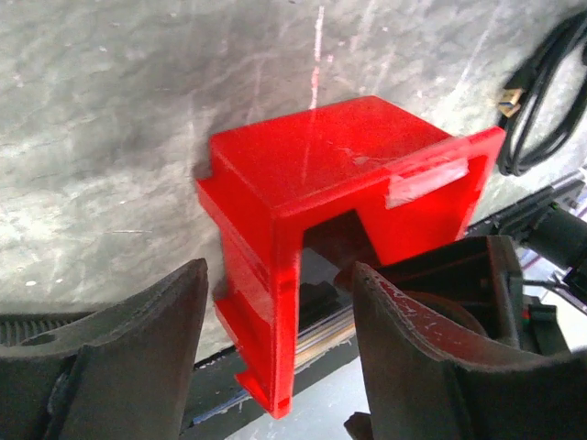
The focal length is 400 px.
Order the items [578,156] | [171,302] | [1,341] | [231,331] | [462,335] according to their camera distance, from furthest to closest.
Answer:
[578,156]
[231,331]
[1,341]
[171,302]
[462,335]

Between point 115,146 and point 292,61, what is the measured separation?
3.49 inches

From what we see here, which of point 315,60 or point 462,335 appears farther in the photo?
point 315,60

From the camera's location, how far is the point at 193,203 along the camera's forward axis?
0.658ft

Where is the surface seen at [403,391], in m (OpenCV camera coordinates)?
(0.022, 0.034, 0.077)

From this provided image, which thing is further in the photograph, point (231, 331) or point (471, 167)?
point (231, 331)

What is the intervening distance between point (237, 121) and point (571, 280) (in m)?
0.46

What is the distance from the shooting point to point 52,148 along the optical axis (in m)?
0.15

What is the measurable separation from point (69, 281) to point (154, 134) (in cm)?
8.2

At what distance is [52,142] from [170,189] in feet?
0.17

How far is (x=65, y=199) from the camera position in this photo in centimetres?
16.2

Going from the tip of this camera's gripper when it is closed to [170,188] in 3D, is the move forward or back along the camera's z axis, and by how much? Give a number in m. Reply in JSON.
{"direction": "forward", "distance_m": 0.038}

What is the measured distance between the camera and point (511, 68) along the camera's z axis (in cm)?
29.5

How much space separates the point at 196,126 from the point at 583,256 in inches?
18.57

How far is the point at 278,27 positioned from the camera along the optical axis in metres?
0.17

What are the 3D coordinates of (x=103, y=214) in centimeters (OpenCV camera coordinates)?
(-8.5, -0.2, 17.5)

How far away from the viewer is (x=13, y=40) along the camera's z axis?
0.413 ft

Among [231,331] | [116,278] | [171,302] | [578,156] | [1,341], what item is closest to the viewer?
[171,302]

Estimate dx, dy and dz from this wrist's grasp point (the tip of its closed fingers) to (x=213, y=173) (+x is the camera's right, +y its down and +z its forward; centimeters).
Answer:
(-3.3, -4.1, 4.3)

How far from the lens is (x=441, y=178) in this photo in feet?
0.53

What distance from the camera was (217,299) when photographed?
9.78 inches

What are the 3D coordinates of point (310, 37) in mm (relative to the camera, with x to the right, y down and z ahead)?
(8, -86, 185)

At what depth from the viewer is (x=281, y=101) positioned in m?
0.20

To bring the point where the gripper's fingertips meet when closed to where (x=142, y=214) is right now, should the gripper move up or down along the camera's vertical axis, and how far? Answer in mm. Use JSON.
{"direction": "up", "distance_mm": 21}

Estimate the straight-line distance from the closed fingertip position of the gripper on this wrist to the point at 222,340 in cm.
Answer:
15.3

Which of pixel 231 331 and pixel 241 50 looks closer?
pixel 241 50

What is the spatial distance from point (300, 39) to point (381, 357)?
147 mm
